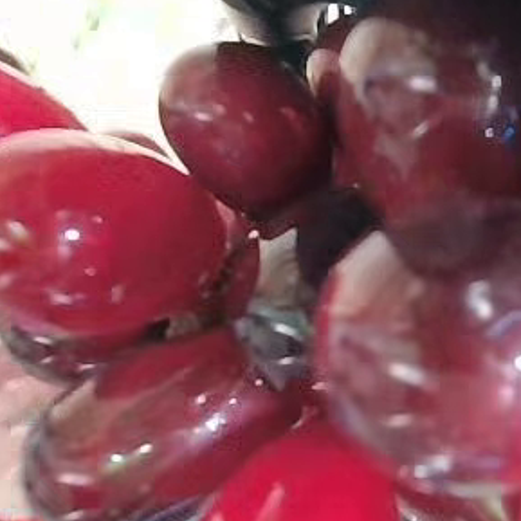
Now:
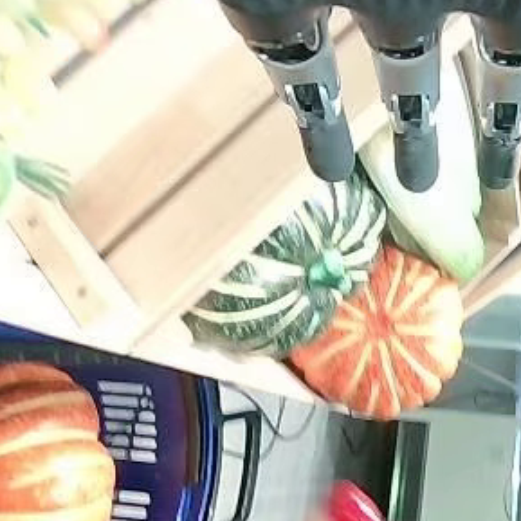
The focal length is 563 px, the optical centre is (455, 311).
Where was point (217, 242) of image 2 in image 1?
hidden
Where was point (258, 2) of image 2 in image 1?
on the gripper
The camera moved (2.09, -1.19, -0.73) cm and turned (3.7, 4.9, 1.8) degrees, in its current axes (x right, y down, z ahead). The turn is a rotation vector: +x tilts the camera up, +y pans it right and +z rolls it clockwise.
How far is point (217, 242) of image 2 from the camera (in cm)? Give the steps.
Same point in image 1: hidden, so can't triangulate
Estimated depth ≈ 40.1 cm
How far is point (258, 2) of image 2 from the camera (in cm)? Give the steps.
Same point in image 1: it moves with the camera, so can't triangulate
Estimated depth ≈ 7.6 cm
